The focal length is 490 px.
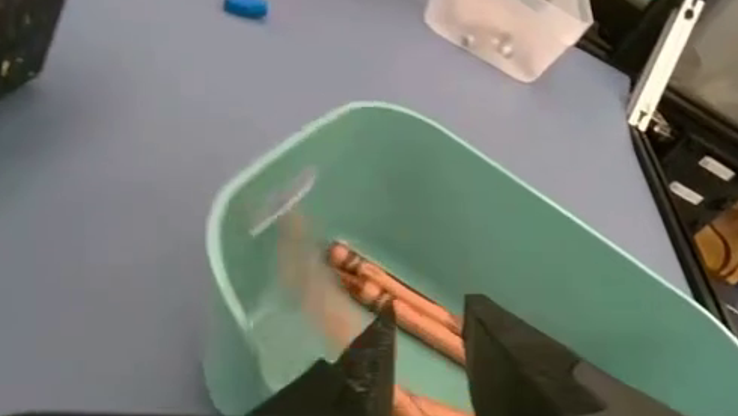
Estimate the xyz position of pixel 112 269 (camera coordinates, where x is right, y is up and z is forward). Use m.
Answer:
(-0.078, -0.019, 0.148)

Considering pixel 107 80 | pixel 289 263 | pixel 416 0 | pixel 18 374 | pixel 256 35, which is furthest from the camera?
pixel 416 0

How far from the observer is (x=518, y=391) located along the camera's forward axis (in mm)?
68

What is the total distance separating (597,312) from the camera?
0.550 ft

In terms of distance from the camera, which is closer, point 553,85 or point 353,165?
point 353,165

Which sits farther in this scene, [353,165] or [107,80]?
[107,80]

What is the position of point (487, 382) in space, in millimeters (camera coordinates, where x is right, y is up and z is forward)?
(20, -30, 82)

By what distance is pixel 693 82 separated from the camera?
1.11 meters

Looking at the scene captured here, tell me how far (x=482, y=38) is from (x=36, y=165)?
34.1cm

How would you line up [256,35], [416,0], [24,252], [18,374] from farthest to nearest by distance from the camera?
[416,0]
[256,35]
[24,252]
[18,374]

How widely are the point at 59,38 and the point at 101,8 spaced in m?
0.04

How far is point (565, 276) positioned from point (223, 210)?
12.1 cm

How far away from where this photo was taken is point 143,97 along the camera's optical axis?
0.20 metres

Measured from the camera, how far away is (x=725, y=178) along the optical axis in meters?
0.59

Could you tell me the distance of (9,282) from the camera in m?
0.13

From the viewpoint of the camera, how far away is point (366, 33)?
0.35m

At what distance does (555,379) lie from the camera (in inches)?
2.51

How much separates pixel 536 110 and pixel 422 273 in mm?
257

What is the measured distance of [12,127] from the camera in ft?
0.55

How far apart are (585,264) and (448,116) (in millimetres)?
171

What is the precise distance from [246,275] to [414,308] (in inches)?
2.58

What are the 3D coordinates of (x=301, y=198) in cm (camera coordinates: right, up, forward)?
(-2.1, 0.3, 15.2)

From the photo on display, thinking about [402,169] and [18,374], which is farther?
[402,169]
